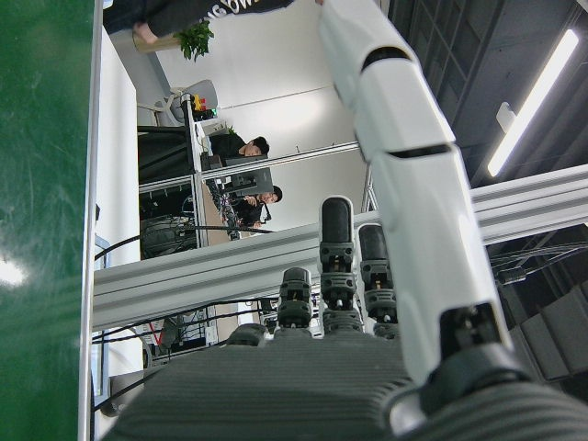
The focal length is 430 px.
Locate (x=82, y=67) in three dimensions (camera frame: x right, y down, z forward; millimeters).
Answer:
(-201, -147, 400)

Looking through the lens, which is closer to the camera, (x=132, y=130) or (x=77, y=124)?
(x=77, y=124)

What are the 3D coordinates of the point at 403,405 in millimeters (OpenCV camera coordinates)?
(20, 34, 80)

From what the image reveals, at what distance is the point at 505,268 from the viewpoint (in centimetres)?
50.8

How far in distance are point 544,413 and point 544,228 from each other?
47.6 centimetres

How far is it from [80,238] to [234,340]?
0.208 metres

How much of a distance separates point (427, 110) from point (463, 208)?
2.3cm

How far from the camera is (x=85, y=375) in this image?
28.8 centimetres

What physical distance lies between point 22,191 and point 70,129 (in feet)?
0.348

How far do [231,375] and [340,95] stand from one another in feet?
0.240

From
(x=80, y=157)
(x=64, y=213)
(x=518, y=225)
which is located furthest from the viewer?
(x=518, y=225)

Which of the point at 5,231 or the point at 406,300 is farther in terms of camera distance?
the point at 5,231

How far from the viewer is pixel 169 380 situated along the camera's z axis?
9.3 cm

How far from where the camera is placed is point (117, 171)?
3.927ft

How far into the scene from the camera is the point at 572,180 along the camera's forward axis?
0.482 m

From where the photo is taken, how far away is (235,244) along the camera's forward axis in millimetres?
473

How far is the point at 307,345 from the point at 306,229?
0.369 metres

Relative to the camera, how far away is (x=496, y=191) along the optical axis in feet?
1.593

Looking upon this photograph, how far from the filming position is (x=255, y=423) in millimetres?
81

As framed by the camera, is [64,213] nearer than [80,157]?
Yes

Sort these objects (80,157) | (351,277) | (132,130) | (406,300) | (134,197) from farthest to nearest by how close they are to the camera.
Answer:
(132,130), (134,197), (80,157), (351,277), (406,300)

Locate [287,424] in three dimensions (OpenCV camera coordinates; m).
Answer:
(-0.002, 0.038, 0.081)

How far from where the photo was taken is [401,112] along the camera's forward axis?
8.9cm
